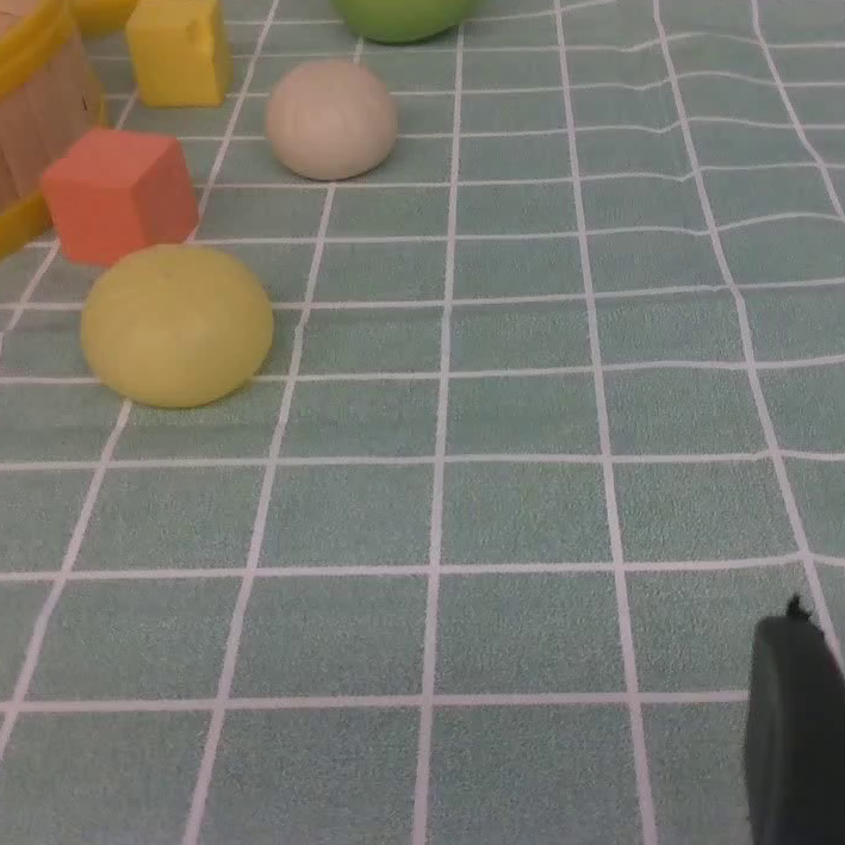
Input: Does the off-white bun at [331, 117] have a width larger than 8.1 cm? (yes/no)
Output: no
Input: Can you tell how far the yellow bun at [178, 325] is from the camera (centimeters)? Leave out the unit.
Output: 31.6
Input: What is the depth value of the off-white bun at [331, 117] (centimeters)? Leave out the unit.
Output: 41.2
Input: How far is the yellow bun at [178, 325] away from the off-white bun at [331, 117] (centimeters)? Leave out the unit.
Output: 13.5
